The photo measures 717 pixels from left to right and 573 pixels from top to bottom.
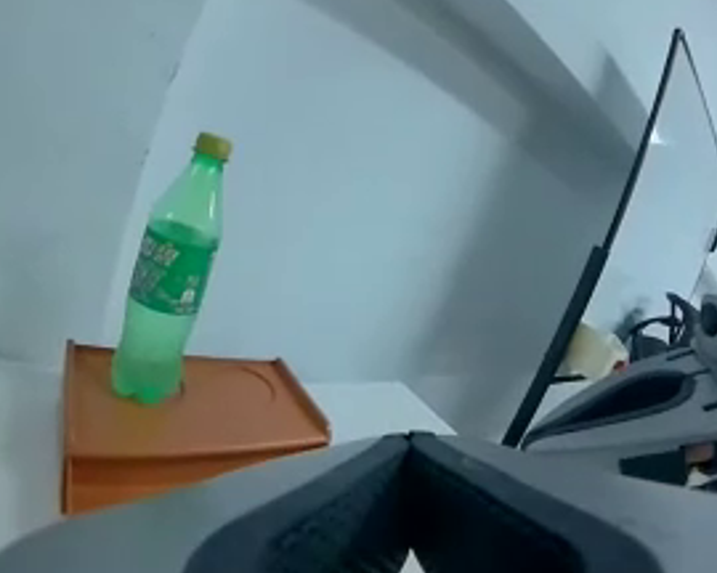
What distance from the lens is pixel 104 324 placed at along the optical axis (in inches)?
17.05

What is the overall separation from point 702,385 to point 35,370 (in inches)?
22.75

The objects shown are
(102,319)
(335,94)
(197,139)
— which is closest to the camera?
(197,139)

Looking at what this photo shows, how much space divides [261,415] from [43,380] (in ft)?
0.814

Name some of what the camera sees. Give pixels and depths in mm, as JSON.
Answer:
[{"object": "box", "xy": [242, 423], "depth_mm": 375}]

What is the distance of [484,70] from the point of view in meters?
0.777

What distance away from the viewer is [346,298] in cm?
84.2

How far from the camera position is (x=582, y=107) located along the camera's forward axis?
851 mm

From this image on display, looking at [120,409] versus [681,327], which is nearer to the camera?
[120,409]

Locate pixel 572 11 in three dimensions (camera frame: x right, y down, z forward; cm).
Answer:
(43.8, -56.8, 64.7)

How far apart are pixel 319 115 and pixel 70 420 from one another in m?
0.570

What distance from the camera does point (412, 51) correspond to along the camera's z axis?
681 mm

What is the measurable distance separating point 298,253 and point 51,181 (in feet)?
1.448

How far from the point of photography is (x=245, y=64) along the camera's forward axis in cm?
55.6

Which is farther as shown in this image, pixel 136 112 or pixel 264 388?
pixel 264 388

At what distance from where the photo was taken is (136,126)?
37.1cm

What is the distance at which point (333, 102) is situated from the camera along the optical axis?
652mm

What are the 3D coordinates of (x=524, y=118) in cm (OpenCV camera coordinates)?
(41.3, -42.0, 89.5)
